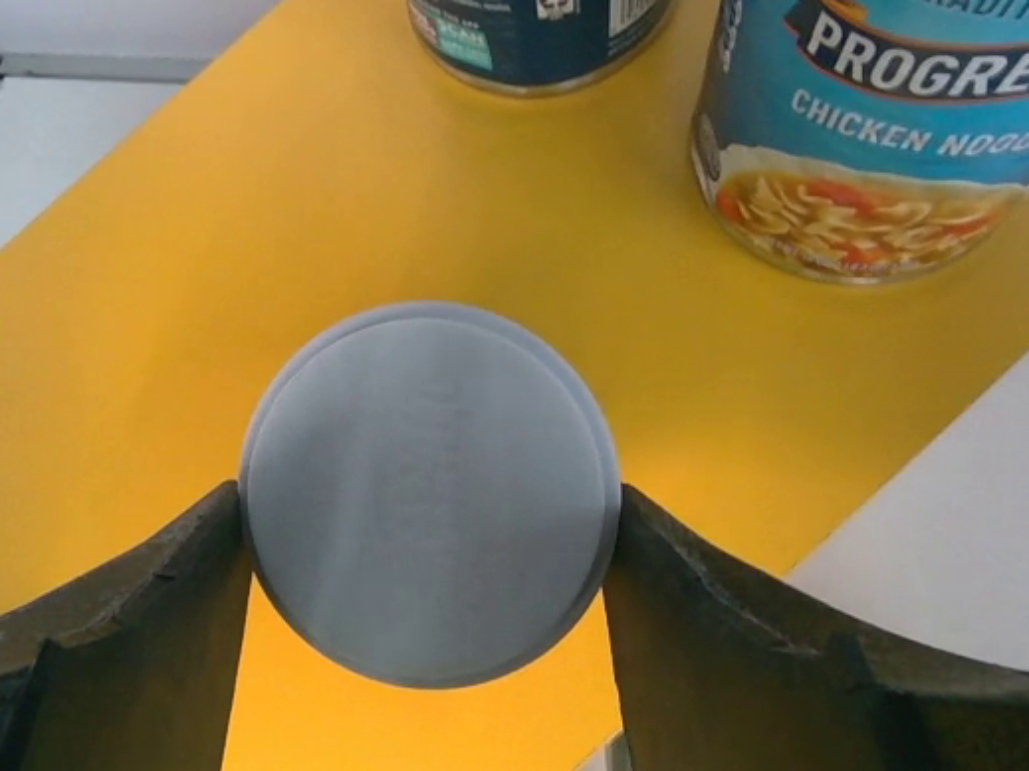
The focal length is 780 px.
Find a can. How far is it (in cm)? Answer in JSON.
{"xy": [526, 14], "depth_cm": 19.8}
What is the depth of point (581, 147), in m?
0.227
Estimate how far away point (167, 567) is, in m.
0.099
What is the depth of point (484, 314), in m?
0.129
